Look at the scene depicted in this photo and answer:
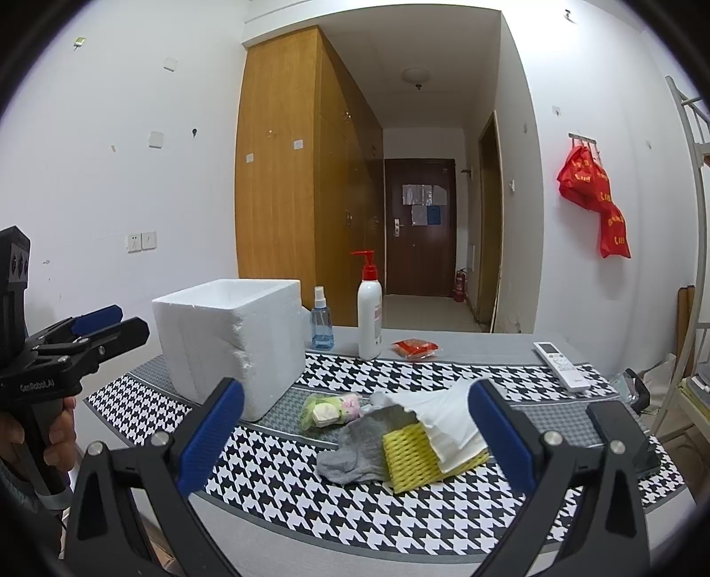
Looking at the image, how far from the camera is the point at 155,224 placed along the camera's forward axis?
104.5 cm

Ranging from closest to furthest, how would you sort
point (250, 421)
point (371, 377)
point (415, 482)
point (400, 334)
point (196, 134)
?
point (415, 482) < point (250, 421) < point (371, 377) < point (400, 334) < point (196, 134)

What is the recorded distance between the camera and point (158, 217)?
105.4 centimetres

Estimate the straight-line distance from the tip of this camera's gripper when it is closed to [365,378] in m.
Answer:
0.326

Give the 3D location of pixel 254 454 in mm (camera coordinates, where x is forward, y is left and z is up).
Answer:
(266, 118, -177)

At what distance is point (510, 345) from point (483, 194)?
2.474 meters

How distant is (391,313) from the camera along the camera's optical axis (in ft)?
10.664

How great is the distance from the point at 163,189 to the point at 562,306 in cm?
218.3

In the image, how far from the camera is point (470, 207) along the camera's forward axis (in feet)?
10.841

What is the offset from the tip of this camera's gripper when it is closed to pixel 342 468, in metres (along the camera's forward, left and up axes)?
(0.109, 0.014, -0.131)

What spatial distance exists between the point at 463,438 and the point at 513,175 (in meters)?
1.882

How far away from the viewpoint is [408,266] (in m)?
3.949

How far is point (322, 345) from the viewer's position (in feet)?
1.826

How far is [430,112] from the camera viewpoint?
280.4 centimetres

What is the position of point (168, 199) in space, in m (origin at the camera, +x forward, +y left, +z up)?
(1.092, 0.969, 0.534)

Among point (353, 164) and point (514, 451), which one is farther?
point (353, 164)

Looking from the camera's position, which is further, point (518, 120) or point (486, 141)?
point (486, 141)

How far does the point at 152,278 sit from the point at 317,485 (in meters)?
1.311

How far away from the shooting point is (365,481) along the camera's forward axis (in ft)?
0.766

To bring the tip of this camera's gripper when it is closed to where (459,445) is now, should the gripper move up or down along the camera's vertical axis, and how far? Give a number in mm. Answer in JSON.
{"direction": "down", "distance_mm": 95}

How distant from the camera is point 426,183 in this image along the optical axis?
11.731 feet

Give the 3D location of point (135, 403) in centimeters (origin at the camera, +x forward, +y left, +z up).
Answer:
(31.7, 36.6, -16.9)

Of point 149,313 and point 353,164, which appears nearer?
point 149,313

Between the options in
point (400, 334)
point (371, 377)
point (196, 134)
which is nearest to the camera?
point (371, 377)

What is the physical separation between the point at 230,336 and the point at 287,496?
0.191m

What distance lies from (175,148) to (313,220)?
0.933 meters

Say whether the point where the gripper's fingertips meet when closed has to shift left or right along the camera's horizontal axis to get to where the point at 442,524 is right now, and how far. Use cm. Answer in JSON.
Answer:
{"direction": "right", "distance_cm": 7.7}
